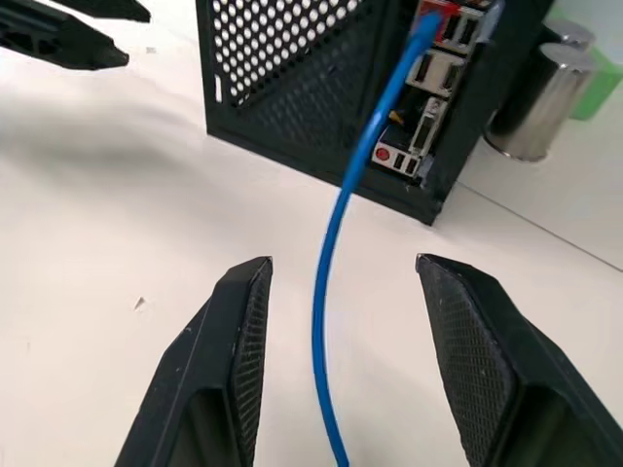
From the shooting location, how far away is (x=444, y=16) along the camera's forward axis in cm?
18.6

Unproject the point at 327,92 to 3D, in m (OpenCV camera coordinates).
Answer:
(0.013, -0.089, 0.240)

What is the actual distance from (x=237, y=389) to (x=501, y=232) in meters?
0.264

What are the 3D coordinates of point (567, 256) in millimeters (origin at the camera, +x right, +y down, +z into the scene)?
(182, 15, 267)

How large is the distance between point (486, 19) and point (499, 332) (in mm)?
173

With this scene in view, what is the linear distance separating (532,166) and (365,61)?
8.04 inches

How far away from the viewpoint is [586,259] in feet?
0.877

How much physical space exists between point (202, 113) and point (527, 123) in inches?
10.76

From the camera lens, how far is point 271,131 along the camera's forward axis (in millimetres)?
281

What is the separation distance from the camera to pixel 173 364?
6.4 cm

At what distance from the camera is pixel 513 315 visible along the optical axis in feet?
0.224

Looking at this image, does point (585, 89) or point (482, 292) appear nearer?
point (482, 292)

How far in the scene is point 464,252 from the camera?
0.852 ft

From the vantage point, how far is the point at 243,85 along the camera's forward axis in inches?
10.32

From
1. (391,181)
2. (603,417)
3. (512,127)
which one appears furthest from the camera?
(512,127)

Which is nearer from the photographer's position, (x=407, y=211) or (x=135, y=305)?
(x=135, y=305)

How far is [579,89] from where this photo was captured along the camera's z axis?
298mm

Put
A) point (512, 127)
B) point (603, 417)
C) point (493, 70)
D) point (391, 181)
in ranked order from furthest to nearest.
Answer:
1. point (512, 127)
2. point (391, 181)
3. point (493, 70)
4. point (603, 417)

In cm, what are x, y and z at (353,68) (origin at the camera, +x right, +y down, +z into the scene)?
(2.7, -9.7, 22.3)

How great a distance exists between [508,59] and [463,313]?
165mm

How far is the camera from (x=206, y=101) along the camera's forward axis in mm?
287

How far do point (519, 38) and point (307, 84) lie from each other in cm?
11.8
